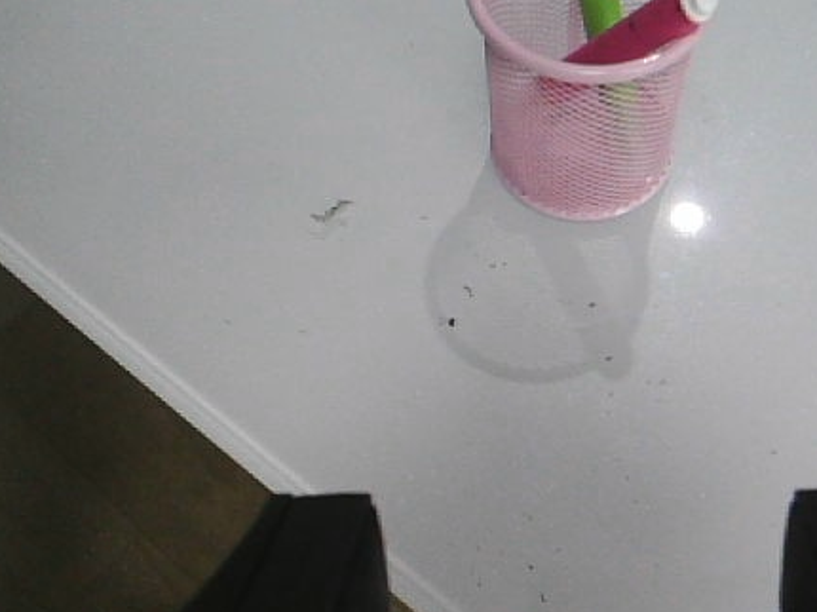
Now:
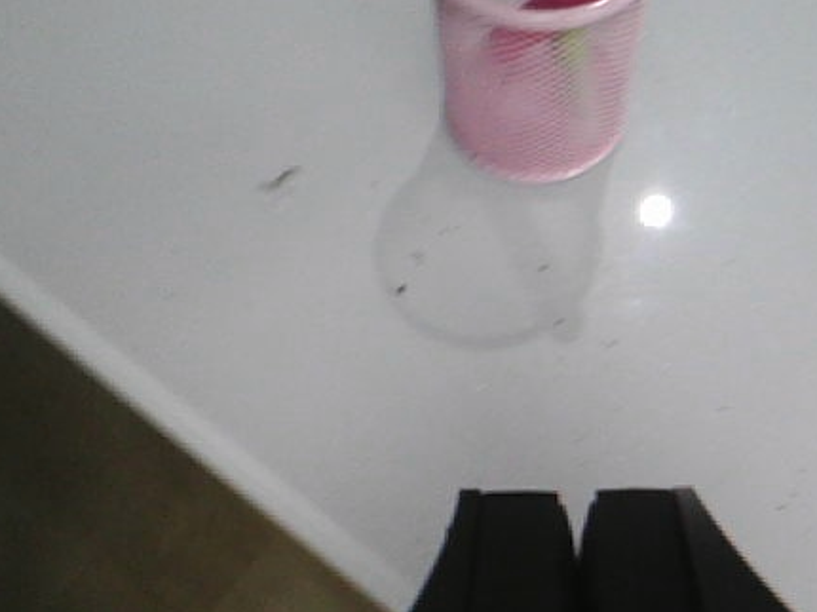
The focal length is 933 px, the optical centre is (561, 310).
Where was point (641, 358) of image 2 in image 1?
[684, 395]
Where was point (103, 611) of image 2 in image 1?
[145, 588]
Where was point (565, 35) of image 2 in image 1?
[614, 87]
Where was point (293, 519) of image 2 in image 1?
hidden
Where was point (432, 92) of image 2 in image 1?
[480, 124]
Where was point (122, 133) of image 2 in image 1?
[181, 165]
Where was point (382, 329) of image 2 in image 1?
[434, 364]
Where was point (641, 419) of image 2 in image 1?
[684, 456]
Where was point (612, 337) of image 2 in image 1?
[657, 373]
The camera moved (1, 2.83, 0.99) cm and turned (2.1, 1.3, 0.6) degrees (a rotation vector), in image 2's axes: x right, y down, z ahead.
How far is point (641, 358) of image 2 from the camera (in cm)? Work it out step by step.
Same point in image 1: (684, 395)
Lens distortion: small
With the camera's turn undone = (684, 395) rotated by (-2.1, -1.3, -0.6) degrees = (664, 428)
Parallax in y = 428 - 358 = 70 px
Pixels from centre = 428 - 310 = 118 px
Depth = (focal length * move down - pixels from centre * move ahead) / parallax = (933 * 2.83 - 118 * 0.99) / 70 = (2640.39 - 116.82) / 70 = 2523.57 / 70 = 36.1 cm
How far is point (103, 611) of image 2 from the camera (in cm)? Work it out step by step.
Same point in image 1: (145, 588)
Lens distortion: small
With the camera's turn undone = (145, 588) rotated by (-2.1, -1.3, -0.6) degrees = (117, 633)
Parallax in y = 633 - 611 = 22 px
Pixels from centre = 633 - 310 = 323 px
Depth = (focal length * move down - pixels from centre * move ahead) / parallax = (933 * 2.83 - 323 * 0.99) / 22 = (2640.39 - 319.77) / 22 = 2320.62 / 22 = 105.5 cm
